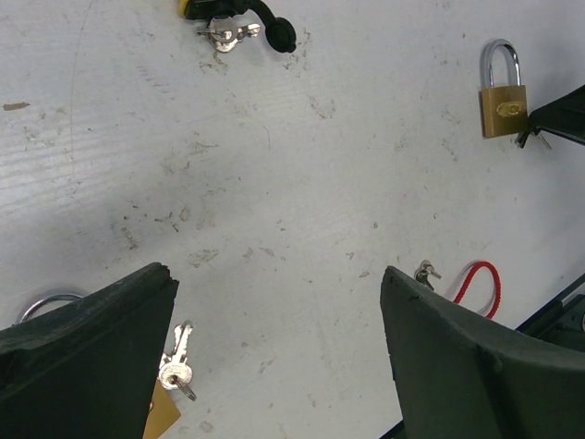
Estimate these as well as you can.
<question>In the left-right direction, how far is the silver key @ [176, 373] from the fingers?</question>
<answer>Left: 2.8 inches.</answer>
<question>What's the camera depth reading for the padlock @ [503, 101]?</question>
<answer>16.4 inches.</answer>
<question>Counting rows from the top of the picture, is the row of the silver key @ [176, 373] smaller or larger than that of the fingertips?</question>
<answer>Larger.</answer>
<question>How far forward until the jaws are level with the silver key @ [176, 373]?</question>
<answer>0.4 inches.</answer>
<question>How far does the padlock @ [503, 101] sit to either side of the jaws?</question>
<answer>Right: 9.0 inches.</answer>
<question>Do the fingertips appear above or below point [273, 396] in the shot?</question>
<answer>Above.</answer>
